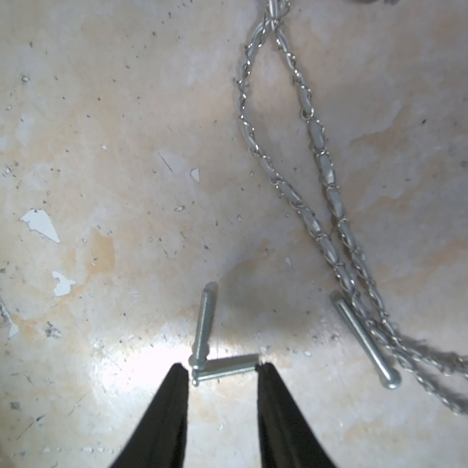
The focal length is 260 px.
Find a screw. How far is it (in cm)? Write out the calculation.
Pixel: (196, 361)
Endpoints: (195, 370), (212, 282)
Size in pixels = √((212 − 195)² + (370 − 282)²) = 90 px
True size ≈ 4.0 cm
Distance = focal length × true size ÷ size in pixels = 260 × 4.0 ÷ 90 = 11.6 cm
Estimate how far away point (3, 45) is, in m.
0.119
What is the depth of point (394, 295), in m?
0.116
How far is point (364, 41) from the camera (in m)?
0.108
